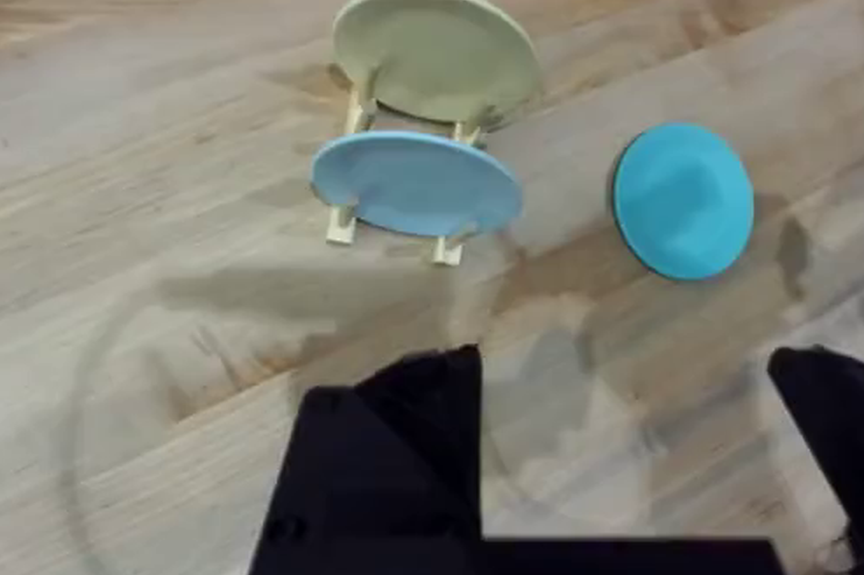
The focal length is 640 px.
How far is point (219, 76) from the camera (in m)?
0.384
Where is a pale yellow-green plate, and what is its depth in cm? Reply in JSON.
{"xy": [437, 55], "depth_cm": 34.8}
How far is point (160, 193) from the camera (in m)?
0.371
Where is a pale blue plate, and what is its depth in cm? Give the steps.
Position in the image: (419, 183)
Endpoints: (313, 170), (521, 198)
Size in the image = sqrt((521 - 313)^2 + (198 - 170)^2) = 210 px
True size: about 11.0 cm
Depth = focal length * true size / size in the image = 640 * 11.0 / 210 = 33.5 cm
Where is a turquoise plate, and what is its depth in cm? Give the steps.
Position in the image: (684, 202)
Endpoints: (683, 123), (683, 279)
Size in the image = 279 - 123 = 156 px
True size: about 11.4 cm
Depth = focal length * true size / size in the image = 640 * 11.4 / 156 = 46.8 cm
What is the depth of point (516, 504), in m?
0.421
